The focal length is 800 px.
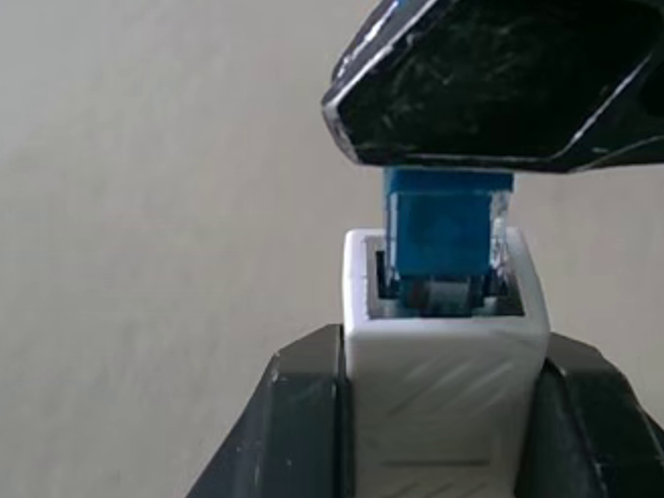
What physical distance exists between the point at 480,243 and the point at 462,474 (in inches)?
1.14

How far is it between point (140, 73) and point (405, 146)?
90 millimetres

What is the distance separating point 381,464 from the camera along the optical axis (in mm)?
89

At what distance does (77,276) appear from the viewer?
0.404 feet

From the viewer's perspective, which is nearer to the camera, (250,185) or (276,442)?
(276,442)

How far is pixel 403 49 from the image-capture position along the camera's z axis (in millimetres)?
63

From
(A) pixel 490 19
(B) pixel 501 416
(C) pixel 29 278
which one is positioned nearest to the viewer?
(A) pixel 490 19

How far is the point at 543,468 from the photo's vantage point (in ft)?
0.26

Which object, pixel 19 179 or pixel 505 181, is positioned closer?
pixel 505 181

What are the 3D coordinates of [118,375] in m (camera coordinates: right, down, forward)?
(-0.031, 0.018, 0.115)

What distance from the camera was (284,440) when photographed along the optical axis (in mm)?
71

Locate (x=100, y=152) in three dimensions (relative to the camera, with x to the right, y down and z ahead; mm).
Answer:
(-39, -16, 136)

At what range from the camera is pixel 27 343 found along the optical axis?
117 mm

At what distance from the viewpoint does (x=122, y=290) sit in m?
0.12

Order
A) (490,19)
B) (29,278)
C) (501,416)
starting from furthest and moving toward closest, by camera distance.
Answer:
(29,278)
(501,416)
(490,19)

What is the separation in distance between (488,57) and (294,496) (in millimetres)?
38

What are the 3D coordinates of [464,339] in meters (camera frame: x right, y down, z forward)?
(0.013, 0.009, 0.079)

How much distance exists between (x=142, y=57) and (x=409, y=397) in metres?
0.09

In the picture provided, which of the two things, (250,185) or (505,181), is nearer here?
(505,181)

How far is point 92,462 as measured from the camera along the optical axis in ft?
0.35

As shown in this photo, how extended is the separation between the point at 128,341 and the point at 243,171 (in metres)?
0.04

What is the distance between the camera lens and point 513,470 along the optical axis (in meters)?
0.09

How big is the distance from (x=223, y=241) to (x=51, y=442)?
3.9cm
